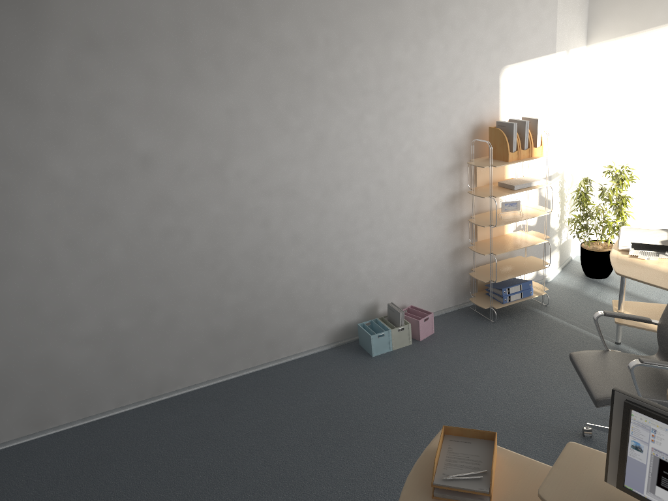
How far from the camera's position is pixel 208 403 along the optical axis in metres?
4.29

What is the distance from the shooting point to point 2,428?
4012 millimetres

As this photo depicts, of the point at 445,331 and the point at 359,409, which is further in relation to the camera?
the point at 445,331

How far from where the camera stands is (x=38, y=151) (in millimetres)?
3615

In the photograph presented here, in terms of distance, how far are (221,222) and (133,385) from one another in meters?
1.38

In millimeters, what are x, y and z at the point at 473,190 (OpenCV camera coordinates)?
(1181, -512, 4904)

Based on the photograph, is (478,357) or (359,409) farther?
(478,357)

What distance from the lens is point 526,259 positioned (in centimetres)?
528

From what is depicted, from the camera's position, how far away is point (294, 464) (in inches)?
141

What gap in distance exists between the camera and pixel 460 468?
2304 mm

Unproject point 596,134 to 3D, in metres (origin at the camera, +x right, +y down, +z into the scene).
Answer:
(2.61, -1.15, 5.75)

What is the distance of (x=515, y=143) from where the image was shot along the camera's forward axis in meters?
4.64

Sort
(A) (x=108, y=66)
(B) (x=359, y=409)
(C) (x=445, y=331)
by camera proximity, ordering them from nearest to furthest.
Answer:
(A) (x=108, y=66)
(B) (x=359, y=409)
(C) (x=445, y=331)

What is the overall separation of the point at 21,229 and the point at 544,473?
3327mm

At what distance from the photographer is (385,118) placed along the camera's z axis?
14.8 feet

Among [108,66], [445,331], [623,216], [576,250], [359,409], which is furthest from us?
[576,250]

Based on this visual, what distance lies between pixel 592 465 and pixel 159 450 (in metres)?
2.77

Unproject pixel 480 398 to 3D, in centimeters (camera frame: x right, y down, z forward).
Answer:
(102, 103, 404)

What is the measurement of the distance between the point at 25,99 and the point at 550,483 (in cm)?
348

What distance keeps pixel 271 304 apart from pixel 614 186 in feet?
12.1

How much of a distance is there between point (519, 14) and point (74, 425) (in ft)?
15.4

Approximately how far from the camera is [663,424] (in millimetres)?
1747

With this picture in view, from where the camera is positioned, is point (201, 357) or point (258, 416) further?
point (201, 357)
